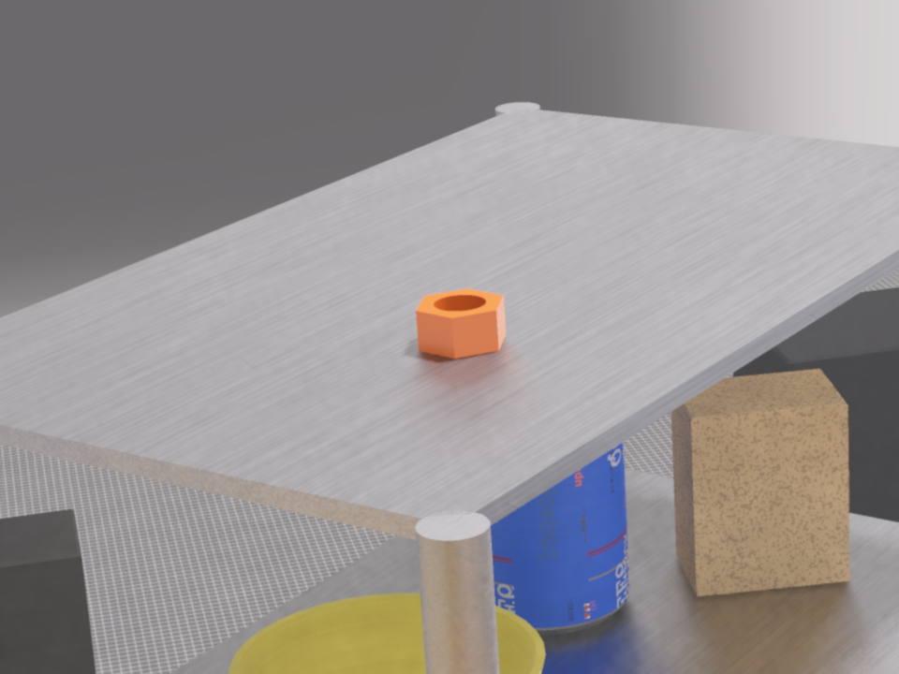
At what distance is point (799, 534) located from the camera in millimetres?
961

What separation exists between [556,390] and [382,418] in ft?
0.177

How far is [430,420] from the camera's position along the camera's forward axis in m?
0.712

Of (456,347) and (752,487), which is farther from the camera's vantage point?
(752,487)

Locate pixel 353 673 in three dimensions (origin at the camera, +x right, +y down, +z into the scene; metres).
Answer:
(-0.035, 0.123, 0.894)

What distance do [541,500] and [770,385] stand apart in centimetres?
11.3

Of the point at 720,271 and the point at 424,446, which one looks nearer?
the point at 424,446

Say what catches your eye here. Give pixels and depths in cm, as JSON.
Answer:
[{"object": "nut", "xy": [461, 323], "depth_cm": 75.9}]

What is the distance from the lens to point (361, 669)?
0.896 meters

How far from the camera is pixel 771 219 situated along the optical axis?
2.904 ft

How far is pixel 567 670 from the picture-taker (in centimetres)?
91.2

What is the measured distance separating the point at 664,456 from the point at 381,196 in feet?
12.545

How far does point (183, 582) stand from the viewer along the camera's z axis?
431.3 centimetres

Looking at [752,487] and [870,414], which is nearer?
[752,487]

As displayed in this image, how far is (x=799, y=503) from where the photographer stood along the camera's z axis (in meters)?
0.956

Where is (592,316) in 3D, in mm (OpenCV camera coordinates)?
(46, -7, 793)

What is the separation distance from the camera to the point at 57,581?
279.5 cm

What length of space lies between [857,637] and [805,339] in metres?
2.602
